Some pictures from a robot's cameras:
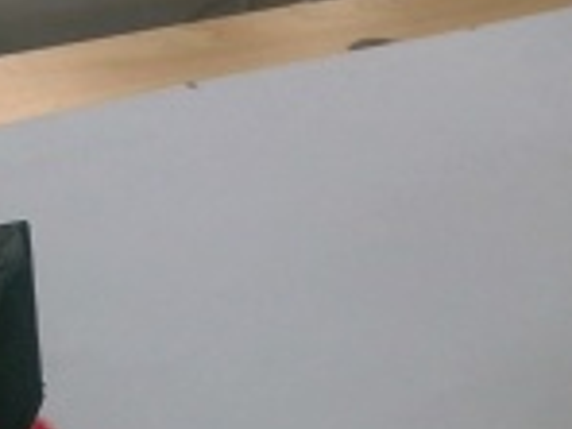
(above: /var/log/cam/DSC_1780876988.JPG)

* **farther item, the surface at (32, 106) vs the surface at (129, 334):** the surface at (32, 106)
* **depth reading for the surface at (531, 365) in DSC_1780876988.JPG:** 32.3 cm
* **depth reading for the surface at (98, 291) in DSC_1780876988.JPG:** 32.6 cm
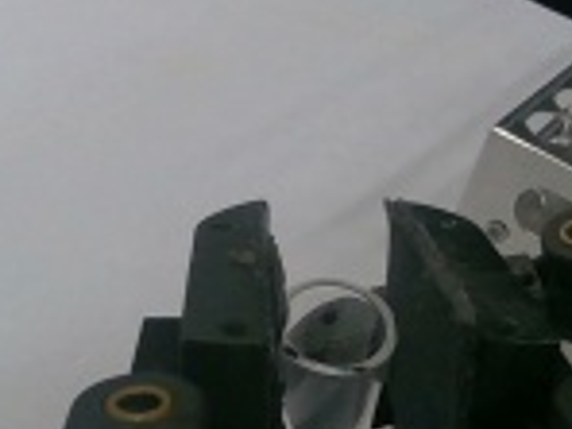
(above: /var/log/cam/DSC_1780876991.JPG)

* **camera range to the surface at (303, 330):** 10.1 cm
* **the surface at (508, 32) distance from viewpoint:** 50.9 cm
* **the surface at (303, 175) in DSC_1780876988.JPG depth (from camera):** 40.2 cm
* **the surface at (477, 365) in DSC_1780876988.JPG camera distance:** 32.0 cm
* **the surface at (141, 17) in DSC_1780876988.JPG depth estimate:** 198.3 cm
